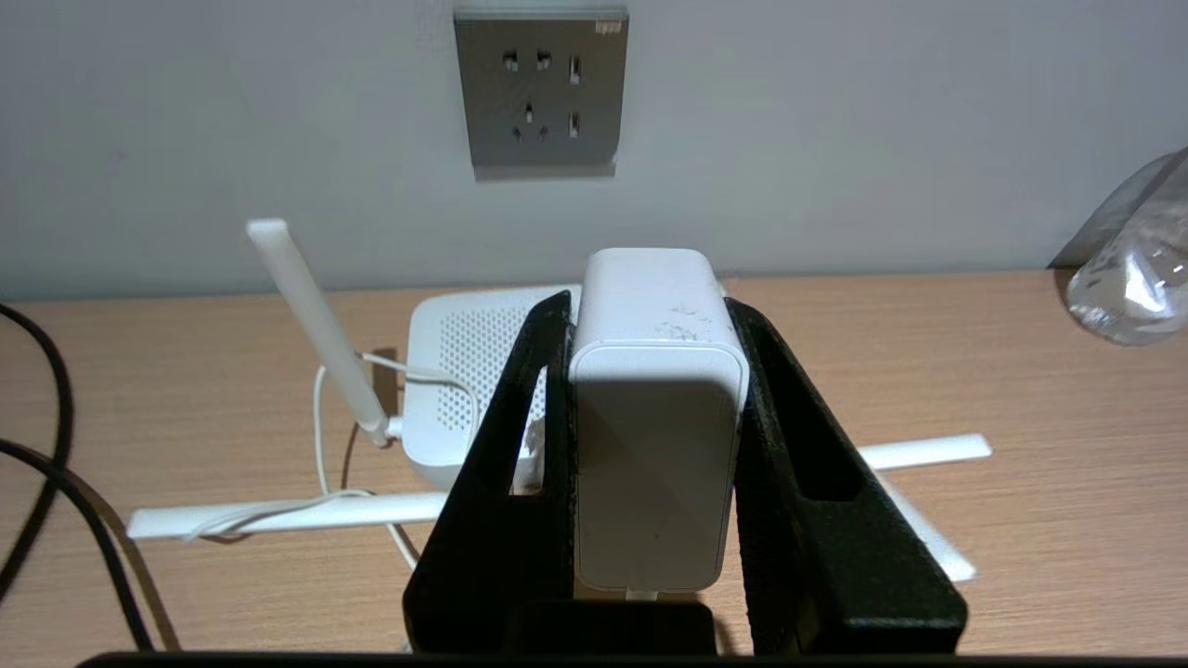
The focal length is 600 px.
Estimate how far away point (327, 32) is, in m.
0.279
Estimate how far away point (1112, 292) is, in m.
0.385
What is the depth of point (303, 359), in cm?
37.5
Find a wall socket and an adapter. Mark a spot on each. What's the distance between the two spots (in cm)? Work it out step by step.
Wall socket: at (543, 92), depth ≈ 30.8 cm
Adapter: at (658, 409), depth ≈ 9.0 cm
Difference in the image plane ≈ 14.3 cm
Depth difference = 30.8 - 9.0 = 21.8 cm
Distance = √(difference in the image plane² + depth difference²) = √(14.3² + 21.8²) = 26.1 cm
